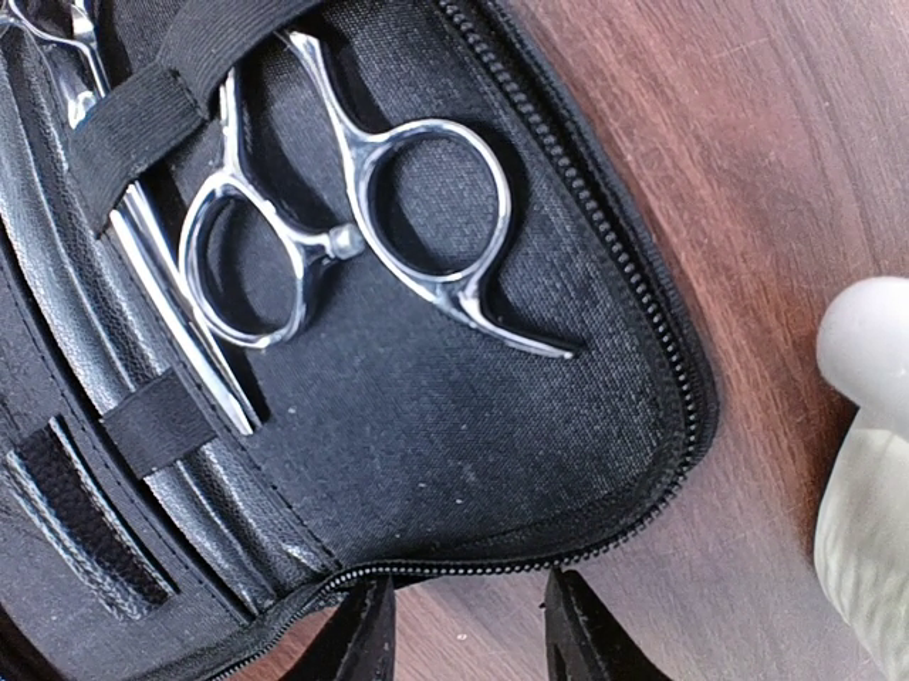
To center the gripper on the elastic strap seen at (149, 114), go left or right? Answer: Left, I think.
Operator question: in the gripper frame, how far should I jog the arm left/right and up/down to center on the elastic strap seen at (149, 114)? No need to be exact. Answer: It's 0.06m left and 0.10m up.
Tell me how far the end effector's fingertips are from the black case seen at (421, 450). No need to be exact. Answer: 0.04m away.
